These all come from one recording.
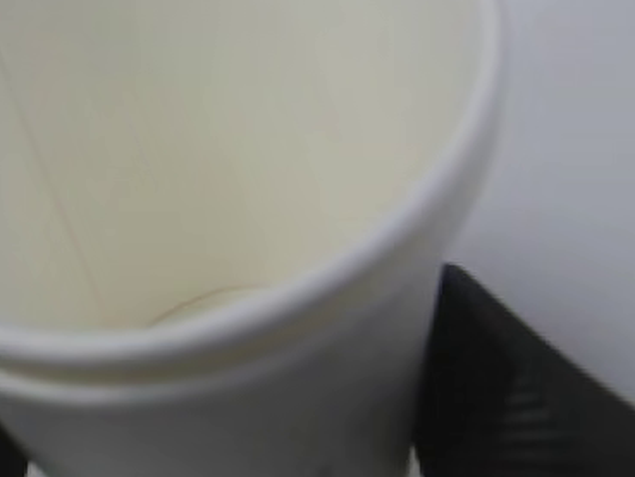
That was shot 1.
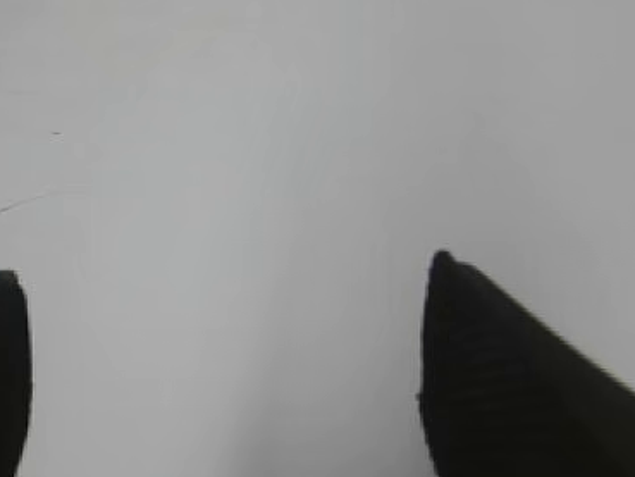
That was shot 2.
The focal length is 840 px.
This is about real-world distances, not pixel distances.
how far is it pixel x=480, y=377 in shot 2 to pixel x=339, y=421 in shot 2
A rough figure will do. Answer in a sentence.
The 3D distance between pixel x=480, y=377 in shot 2 and pixel x=339, y=421 in shot 2 comes to 0.24 meters.
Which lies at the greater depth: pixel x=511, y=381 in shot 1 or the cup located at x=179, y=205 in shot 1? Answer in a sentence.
Between pixel x=511, y=381 in shot 1 and the cup located at x=179, y=205 in shot 1, the one lying at greater depth is the cup located at x=179, y=205 in shot 1.
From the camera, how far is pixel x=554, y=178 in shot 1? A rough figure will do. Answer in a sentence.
The estimated depth of pixel x=554, y=178 in shot 1 from the camera is 0.23 meters.
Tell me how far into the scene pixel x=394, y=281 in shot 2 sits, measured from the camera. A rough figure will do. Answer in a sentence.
Pixel x=394, y=281 in shot 2 lies at roughly 0.37 meters from the camera.
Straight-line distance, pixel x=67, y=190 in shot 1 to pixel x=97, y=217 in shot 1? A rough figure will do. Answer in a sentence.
The vector from pixel x=67, y=190 in shot 1 to pixel x=97, y=217 in shot 1 has a length of 0.01 meters.
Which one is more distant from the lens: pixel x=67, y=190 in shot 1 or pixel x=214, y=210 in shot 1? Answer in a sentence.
Between pixel x=67, y=190 in shot 1 and pixel x=214, y=210 in shot 1, the one lying at greater depth is pixel x=214, y=210 in shot 1.
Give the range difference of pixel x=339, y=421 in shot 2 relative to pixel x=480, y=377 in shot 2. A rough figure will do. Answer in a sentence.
The depth of pixel x=339, y=421 in shot 2 minus the depth of pixel x=480, y=377 in shot 2 comes out to 0.23 meters.
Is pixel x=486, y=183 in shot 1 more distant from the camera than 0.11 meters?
yes
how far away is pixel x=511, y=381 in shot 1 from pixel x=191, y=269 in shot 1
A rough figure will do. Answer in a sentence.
The distance from pixel x=191, y=269 in shot 1 to pixel x=511, y=381 in shot 1 is 0.08 meters.
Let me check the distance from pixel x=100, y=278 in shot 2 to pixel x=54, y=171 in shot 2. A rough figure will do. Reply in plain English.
Straight-line distance, pixel x=100, y=278 in shot 2 to pixel x=54, y=171 in shot 2: 0.06 meters.
